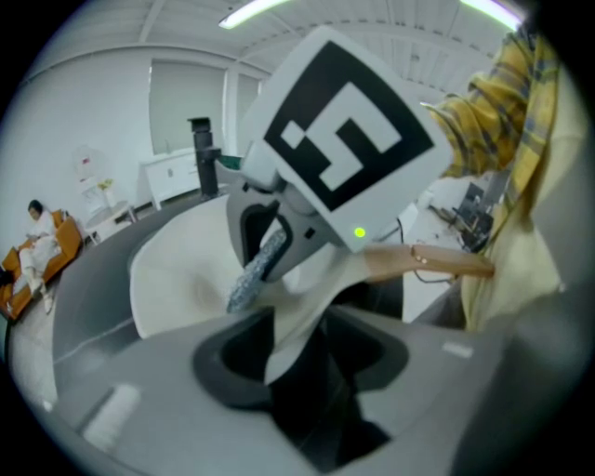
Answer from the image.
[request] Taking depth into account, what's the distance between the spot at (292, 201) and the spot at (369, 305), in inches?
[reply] Roughly 5.2 inches in a straight line.
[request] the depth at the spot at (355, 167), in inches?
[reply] The depth is 2.3 inches.
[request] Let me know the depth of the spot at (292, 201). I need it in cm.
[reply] 10.8 centimeters, roughly.
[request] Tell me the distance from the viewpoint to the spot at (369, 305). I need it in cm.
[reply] It's 13.3 centimeters away.
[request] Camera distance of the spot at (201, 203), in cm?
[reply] 27.8 centimeters, roughly.
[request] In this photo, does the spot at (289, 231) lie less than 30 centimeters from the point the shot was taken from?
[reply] Yes.
